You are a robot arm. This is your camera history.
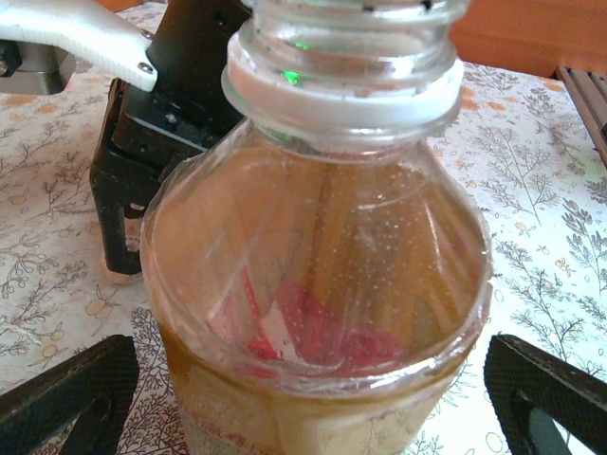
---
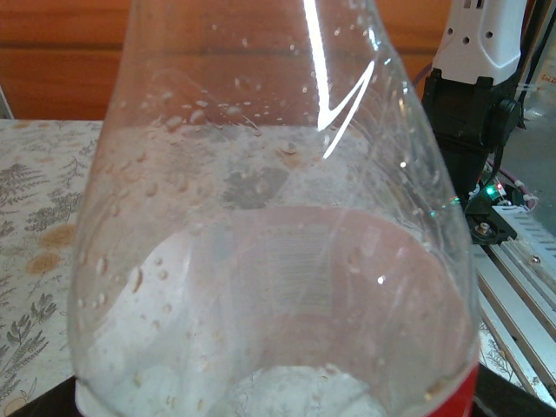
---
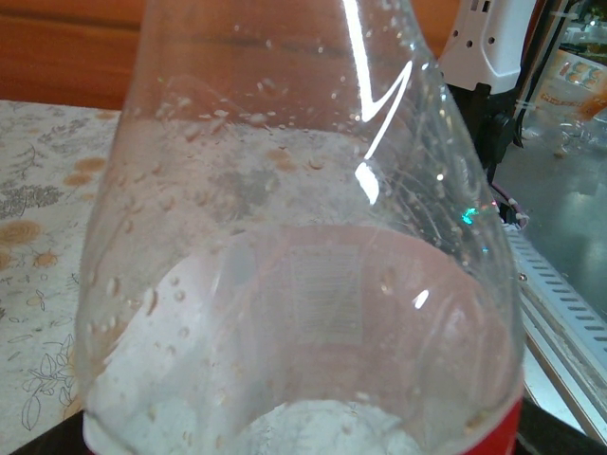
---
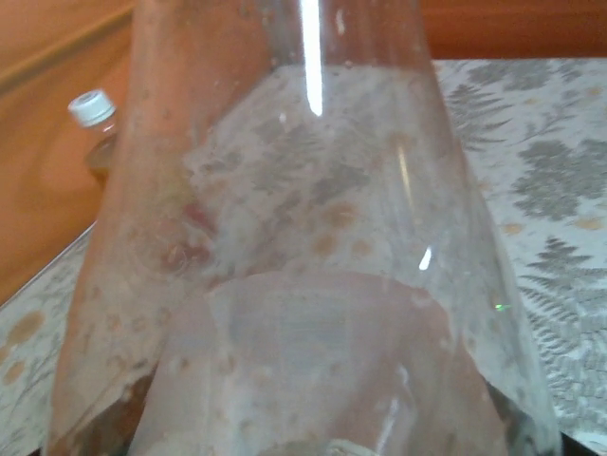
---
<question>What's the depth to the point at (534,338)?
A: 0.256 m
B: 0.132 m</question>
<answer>A</answer>
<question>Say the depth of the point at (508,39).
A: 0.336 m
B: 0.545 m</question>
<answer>B</answer>
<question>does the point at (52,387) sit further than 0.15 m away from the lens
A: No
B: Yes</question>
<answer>B</answer>
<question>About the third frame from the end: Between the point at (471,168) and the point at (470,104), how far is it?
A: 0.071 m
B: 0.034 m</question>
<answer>A</answer>
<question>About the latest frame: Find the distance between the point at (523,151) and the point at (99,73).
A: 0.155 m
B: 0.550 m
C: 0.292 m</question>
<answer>B</answer>
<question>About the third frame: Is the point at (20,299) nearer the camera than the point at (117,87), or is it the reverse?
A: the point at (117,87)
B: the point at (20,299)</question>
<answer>B</answer>
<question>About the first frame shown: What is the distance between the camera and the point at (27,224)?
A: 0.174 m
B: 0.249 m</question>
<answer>B</answer>
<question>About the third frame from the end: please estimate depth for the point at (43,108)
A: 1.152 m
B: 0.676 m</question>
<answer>B</answer>
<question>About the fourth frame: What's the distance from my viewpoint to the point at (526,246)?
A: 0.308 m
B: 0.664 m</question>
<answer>A</answer>
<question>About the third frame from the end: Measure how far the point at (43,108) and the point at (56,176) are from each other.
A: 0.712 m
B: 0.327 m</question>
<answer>B</answer>
